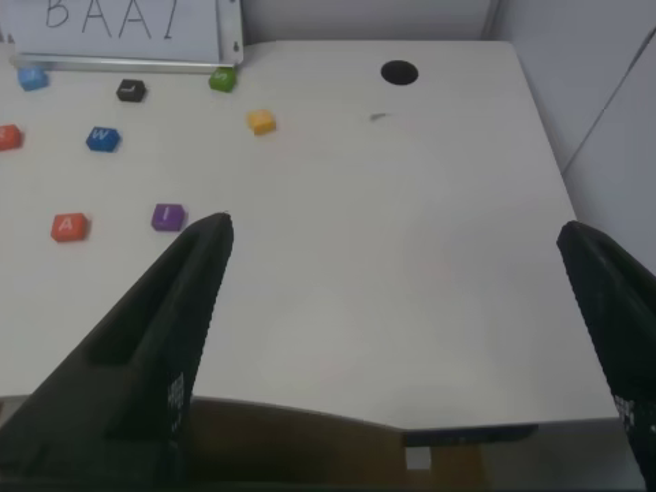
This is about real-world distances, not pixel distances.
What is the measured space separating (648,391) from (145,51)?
740 millimetres

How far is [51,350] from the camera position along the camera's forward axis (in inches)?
18.30

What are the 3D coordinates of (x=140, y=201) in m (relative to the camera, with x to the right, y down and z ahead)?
(-0.230, -0.054, 0.563)

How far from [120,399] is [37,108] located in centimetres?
72.1

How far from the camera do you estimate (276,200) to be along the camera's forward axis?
561mm

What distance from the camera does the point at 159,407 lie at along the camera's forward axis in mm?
81

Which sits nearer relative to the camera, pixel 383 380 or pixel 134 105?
pixel 383 380

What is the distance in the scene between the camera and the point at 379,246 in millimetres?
523

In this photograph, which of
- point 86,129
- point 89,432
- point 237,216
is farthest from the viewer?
point 86,129

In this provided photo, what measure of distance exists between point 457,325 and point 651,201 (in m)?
0.244

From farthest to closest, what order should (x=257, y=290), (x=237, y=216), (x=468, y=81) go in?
(x=468, y=81) → (x=237, y=216) → (x=257, y=290)

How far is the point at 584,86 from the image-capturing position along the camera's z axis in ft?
1.798

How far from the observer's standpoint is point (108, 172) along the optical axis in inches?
23.10

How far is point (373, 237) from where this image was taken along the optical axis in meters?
0.530

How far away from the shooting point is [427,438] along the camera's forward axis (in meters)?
0.433

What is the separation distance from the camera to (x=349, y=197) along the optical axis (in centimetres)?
56.2

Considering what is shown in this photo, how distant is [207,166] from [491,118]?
406 millimetres

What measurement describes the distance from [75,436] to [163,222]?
0.494 m

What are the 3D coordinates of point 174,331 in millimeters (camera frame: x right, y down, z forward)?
(-30, 17, 88)

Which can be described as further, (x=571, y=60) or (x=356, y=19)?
(x=356, y=19)

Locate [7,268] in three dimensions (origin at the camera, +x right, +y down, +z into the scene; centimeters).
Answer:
(-35.6, 2.5, 51.6)

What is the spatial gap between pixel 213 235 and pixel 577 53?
2.036ft

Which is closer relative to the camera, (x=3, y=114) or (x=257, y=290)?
(x=257, y=290)
